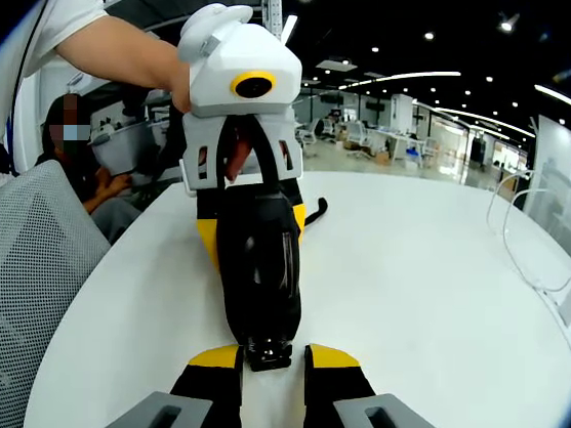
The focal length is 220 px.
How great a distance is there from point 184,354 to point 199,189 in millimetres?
124

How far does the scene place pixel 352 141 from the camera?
4.70 meters

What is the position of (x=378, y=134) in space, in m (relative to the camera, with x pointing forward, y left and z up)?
(4.323, -2.078, 1.815)

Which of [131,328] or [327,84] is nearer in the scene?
[131,328]

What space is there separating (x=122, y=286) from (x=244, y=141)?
189 millimetres

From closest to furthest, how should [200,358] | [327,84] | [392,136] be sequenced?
[200,358]
[392,136]
[327,84]

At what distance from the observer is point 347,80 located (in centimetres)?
492.5

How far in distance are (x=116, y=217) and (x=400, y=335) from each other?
968mm

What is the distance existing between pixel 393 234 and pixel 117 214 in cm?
95.0

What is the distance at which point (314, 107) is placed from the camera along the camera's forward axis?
17.412ft

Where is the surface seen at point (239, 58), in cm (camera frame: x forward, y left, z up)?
(9.8, 2.4, 8.9)

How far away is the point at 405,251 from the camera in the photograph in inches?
8.90

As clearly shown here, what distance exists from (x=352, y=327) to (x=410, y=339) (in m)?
0.05

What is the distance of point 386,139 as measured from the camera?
4.20 metres

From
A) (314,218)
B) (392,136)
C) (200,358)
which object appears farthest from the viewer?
(392,136)

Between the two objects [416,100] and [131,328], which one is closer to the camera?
[131,328]

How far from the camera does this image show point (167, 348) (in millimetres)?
115

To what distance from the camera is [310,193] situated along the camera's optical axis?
1.303 feet

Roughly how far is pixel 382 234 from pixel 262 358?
0.704 feet

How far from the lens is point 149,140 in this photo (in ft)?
3.36

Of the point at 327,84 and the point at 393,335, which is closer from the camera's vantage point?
the point at 393,335

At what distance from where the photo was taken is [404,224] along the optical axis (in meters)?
0.28

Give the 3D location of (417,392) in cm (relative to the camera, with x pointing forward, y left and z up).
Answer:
(8.2, -8.7, -10.8)
